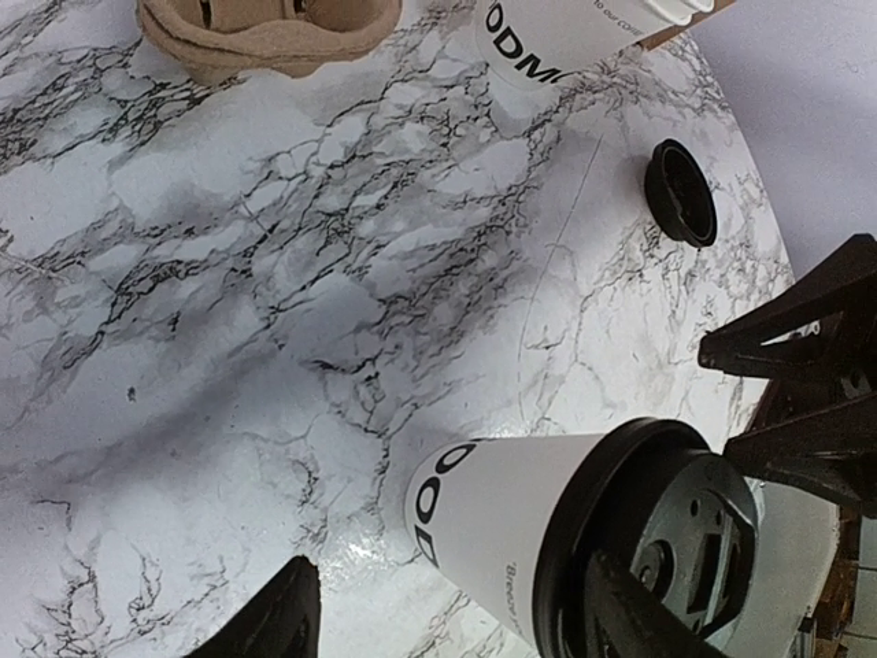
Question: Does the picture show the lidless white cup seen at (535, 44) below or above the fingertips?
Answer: above

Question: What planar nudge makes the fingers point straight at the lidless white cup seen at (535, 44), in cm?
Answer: 4.7 cm right; 14.4 cm up

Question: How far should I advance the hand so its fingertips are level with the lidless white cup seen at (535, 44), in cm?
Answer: 20.5 cm

